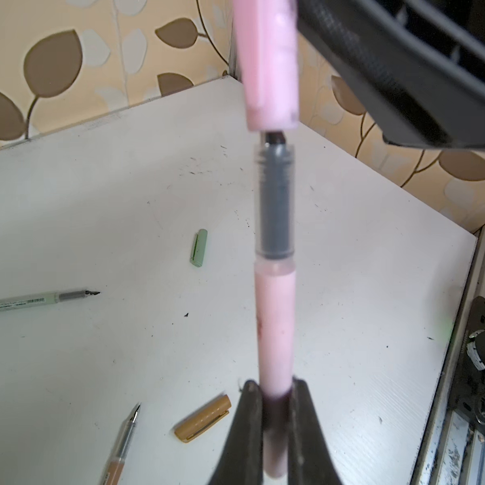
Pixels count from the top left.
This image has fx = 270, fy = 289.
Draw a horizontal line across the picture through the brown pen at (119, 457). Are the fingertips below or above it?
above
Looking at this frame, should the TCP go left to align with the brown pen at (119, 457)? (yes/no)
yes
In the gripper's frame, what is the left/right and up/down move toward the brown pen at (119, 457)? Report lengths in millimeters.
144 mm to the left, 188 mm down
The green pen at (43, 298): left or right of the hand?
left
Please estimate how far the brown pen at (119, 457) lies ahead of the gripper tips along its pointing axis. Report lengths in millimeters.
about 75 mm
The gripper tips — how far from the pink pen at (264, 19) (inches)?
about 4.0 in
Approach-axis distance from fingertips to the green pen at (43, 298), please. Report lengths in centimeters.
about 18.6 cm
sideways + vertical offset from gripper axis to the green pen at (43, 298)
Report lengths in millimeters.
267 mm to the left, 106 mm down
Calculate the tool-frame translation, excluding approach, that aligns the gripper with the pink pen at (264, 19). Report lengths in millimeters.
2 mm to the left, 101 mm up
